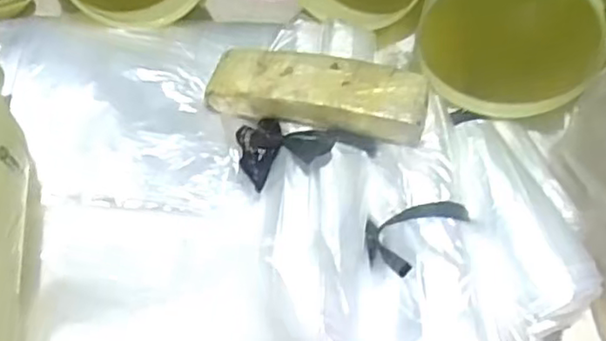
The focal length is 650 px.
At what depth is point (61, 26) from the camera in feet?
1.792

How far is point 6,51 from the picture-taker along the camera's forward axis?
0.527 metres

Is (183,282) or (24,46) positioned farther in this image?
(24,46)

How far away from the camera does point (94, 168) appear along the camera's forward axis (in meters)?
0.476

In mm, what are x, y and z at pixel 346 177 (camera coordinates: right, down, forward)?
(32, 5, 479)

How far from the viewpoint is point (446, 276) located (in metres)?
0.424

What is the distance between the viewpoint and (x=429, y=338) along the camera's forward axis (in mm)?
400

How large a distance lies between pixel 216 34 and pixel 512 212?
0.971 ft

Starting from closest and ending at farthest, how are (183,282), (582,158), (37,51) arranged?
(183,282) < (582,158) < (37,51)

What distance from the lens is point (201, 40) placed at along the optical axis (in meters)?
0.570

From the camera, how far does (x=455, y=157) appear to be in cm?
50.0

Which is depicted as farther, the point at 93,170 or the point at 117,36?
the point at 117,36

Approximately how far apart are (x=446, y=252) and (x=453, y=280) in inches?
0.87

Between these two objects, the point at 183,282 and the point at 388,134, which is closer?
the point at 183,282

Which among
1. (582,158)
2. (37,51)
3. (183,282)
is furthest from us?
(37,51)

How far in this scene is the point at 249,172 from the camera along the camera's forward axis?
0.487 m

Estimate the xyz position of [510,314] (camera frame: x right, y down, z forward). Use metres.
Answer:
(0.136, 0.095, 0.426)

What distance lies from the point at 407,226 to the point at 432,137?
8.5 centimetres

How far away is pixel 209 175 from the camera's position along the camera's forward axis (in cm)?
47.9

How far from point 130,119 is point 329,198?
0.167 meters

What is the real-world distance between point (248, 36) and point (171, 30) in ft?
0.225

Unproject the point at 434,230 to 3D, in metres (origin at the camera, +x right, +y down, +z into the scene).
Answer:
(0.091, 0.041, 0.449)

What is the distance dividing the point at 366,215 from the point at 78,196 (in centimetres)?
21.0
